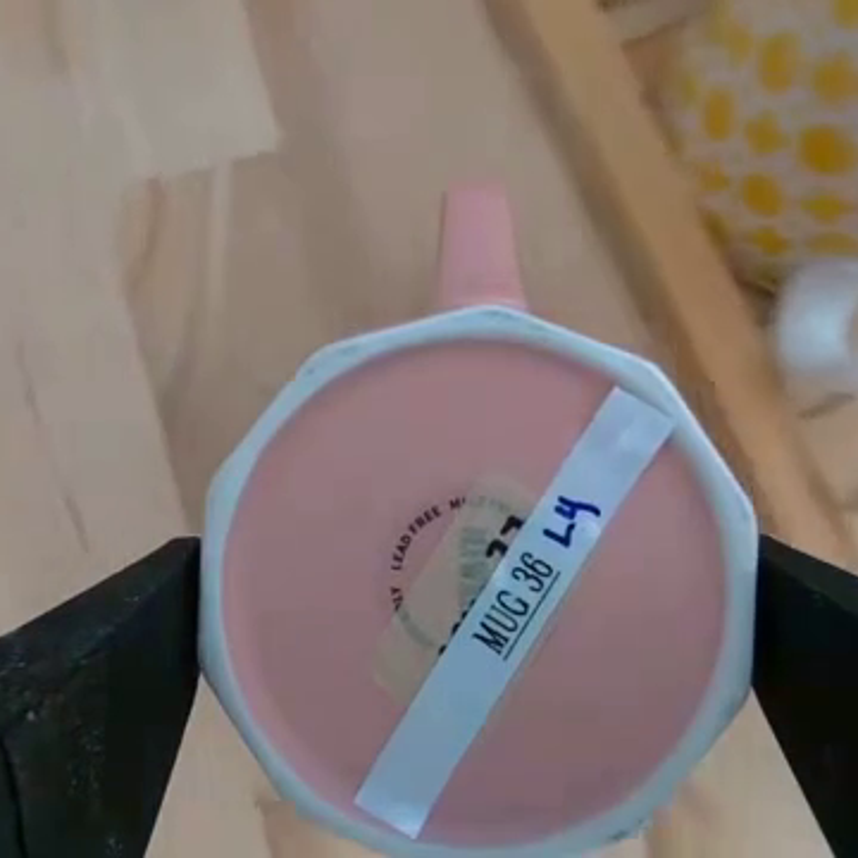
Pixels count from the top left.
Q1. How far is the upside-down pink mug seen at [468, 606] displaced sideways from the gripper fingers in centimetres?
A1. 0.3 cm to the left

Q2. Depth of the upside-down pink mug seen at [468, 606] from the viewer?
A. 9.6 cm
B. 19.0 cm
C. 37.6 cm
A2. A. 9.6 cm

